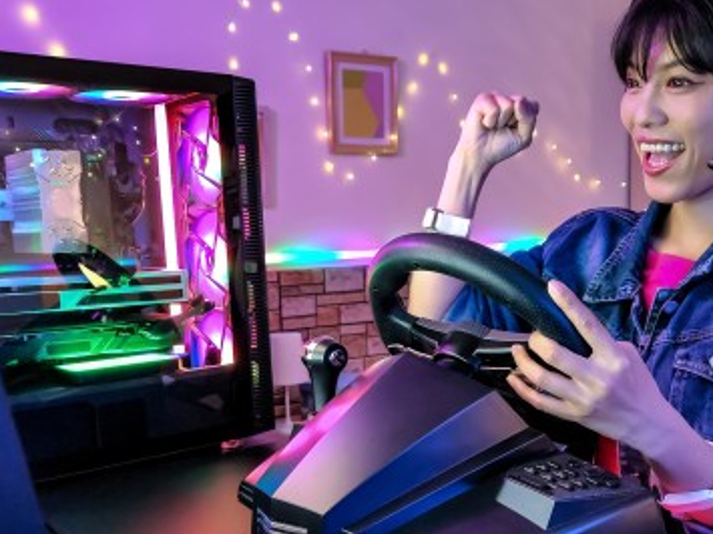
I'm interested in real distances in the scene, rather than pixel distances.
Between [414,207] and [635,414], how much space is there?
2092 mm

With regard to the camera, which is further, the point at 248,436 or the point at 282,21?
the point at 282,21

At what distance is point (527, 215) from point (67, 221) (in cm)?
187

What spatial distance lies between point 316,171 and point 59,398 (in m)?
1.51

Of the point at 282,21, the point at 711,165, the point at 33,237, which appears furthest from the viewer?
the point at 282,21

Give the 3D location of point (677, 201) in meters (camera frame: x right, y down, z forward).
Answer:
(0.43, -0.09, 1.09)

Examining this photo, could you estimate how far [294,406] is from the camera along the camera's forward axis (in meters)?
2.33

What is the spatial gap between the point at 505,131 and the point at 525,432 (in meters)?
0.63

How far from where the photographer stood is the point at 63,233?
147 cm

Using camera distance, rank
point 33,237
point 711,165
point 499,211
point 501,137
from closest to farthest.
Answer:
point 711,165
point 501,137
point 33,237
point 499,211

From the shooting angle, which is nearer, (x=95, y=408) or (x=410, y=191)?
(x=95, y=408)

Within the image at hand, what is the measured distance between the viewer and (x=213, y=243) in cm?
146

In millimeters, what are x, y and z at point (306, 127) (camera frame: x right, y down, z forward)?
(-147, -411, 2498)

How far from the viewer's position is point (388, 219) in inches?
105

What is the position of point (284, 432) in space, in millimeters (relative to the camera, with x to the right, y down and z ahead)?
(-118, 271, 1334)

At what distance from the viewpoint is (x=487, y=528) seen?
0.54 metres

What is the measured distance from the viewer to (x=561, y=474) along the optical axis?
58cm

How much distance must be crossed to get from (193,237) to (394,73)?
129 centimetres

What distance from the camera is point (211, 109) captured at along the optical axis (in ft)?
4.59

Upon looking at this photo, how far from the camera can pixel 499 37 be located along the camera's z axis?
113 inches

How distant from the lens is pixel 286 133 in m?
2.46

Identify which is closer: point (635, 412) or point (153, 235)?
point (635, 412)

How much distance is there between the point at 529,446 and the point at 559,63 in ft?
8.68
